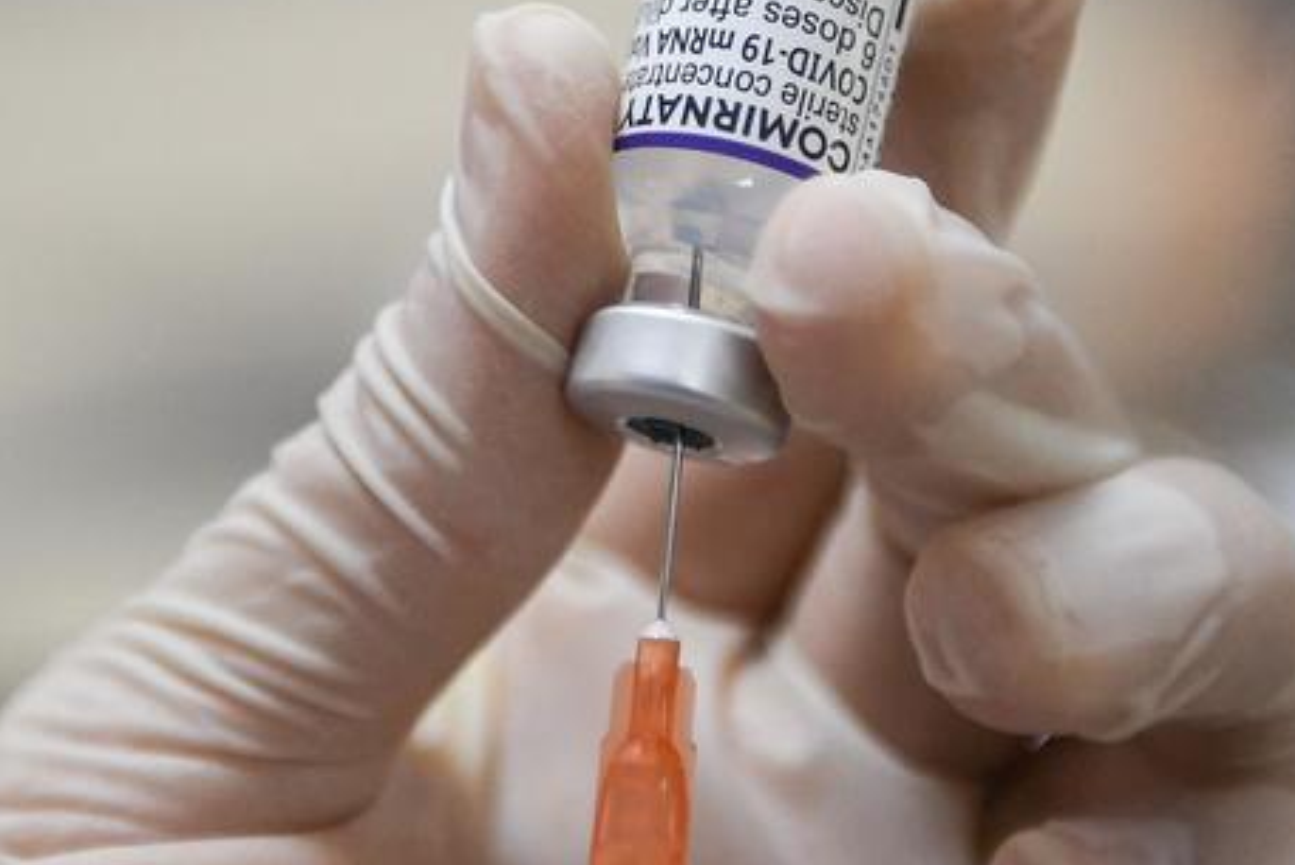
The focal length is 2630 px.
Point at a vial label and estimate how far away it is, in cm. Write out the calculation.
Pixel: (766, 41)
Endpoints: (624, 69), (908, 9)
Span in the image = sqrt((908 - 624)^2 + (69 - 9)^2) = 290 px
True span ≈ 1.6 cm
Distance from the camera = focal length * true span / span in the image = 2630 * 1.6 / 290 = 14.5 cm
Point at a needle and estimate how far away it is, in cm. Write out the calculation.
Pixel: (675, 469)
Endpoints: (661, 619), (698, 245)
Span in the image = sqrt((698 - 661)^2 + (619 - 245)^2) = 376 px
True span ≈ 2.2 cm
Distance from the camera = focal length * true span / span in the image = 2630 * 2.2 / 376 = 15.4 cm
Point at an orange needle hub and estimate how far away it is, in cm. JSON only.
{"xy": [644, 798], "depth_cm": 14.6}
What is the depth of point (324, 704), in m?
0.16
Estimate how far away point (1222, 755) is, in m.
0.17
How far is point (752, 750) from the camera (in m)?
0.18
